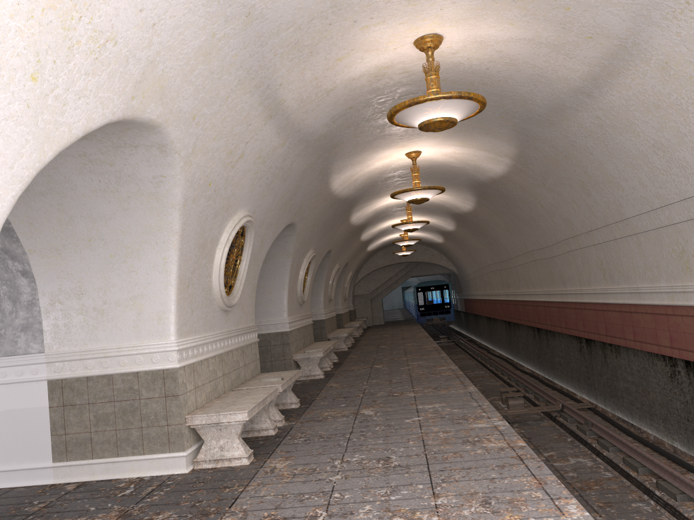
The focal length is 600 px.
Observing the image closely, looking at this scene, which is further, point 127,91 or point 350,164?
point 350,164

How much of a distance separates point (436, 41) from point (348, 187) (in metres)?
5.86

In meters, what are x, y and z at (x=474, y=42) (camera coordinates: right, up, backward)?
(1.33, 2.27, -6.27)

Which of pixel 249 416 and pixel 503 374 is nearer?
pixel 249 416

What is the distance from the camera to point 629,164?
735cm

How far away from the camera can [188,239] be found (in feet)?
19.1

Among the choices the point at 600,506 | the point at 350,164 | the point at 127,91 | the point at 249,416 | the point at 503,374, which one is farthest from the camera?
the point at 503,374

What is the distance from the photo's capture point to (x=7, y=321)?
5.81m

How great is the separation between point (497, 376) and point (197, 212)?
514 inches

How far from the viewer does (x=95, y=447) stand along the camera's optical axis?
567 cm

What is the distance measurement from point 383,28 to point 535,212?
7.32 metres

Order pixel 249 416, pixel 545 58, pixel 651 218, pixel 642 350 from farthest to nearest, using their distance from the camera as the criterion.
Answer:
pixel 642 350
pixel 651 218
pixel 545 58
pixel 249 416

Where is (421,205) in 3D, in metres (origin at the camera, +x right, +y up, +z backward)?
(2.16, 1.59, -17.51)

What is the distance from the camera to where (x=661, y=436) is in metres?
8.64

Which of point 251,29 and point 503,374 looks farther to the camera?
point 503,374

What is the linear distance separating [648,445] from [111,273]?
7.36 metres

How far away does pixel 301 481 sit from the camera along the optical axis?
4.93m

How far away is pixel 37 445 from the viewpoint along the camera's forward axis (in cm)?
572

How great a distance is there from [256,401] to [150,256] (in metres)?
1.83

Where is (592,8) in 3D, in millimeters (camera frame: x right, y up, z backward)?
(2101, 2159, -5153)

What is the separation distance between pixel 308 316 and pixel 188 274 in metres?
8.34

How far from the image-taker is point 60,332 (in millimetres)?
5774

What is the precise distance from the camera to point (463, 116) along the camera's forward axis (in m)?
6.03
